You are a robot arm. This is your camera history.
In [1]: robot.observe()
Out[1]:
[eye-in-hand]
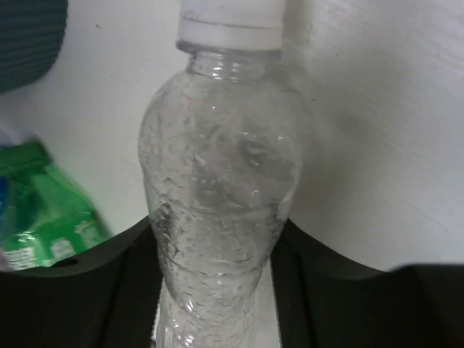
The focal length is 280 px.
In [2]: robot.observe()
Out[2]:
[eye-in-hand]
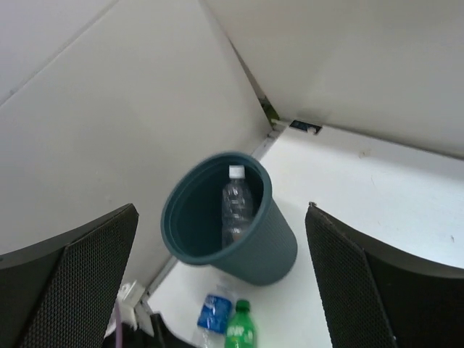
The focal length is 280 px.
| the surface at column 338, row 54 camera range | 22.4 inches |
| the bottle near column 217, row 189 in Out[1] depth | 3.7 inches |
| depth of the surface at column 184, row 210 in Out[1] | 3.8 inches |
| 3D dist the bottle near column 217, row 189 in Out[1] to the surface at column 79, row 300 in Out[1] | 1.9 inches |
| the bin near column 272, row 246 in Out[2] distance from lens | 20.7 inches |
